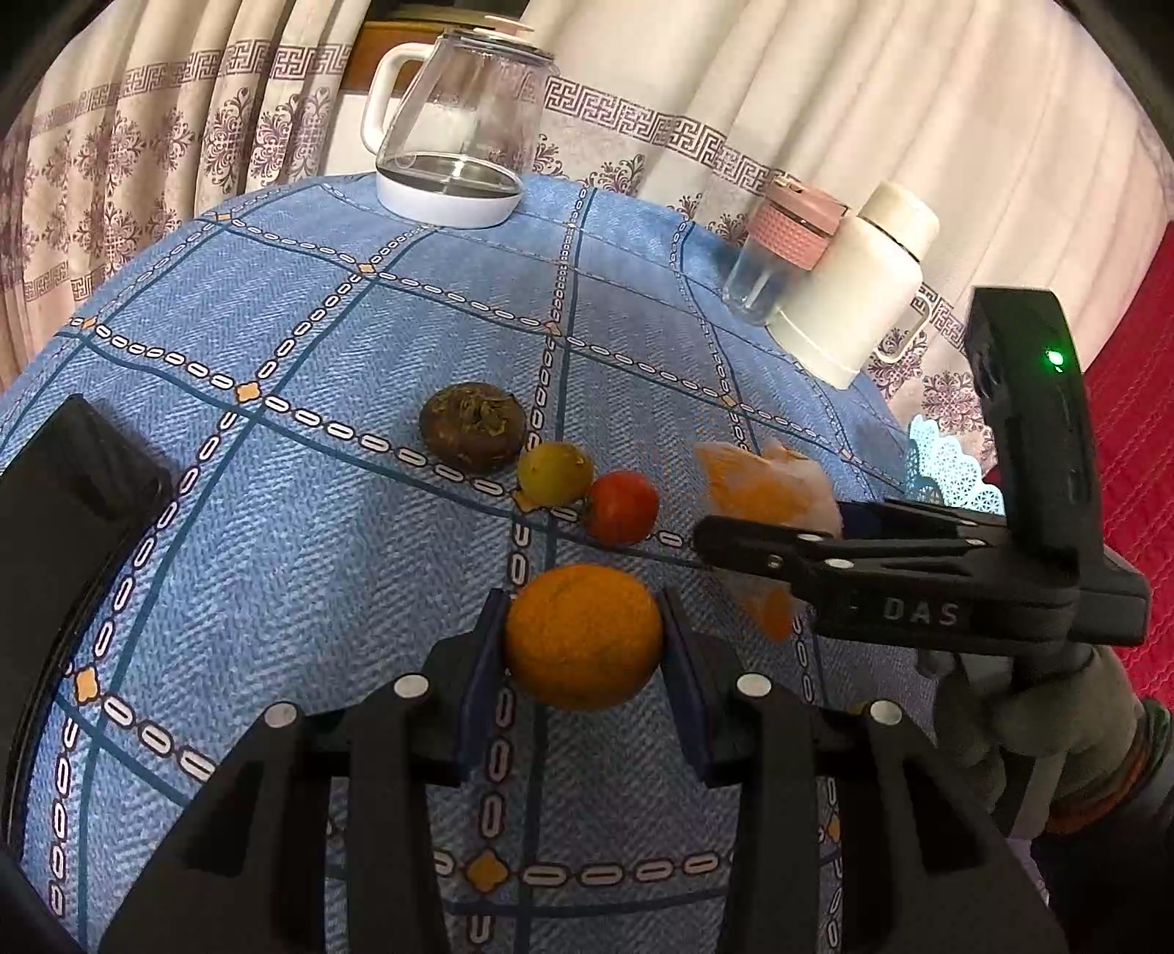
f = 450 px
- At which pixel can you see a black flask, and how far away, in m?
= not in view
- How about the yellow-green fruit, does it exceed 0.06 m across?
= no
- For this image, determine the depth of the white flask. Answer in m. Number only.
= 0.375
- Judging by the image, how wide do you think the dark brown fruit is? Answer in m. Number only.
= 0.042
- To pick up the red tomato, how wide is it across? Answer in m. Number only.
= 0.026
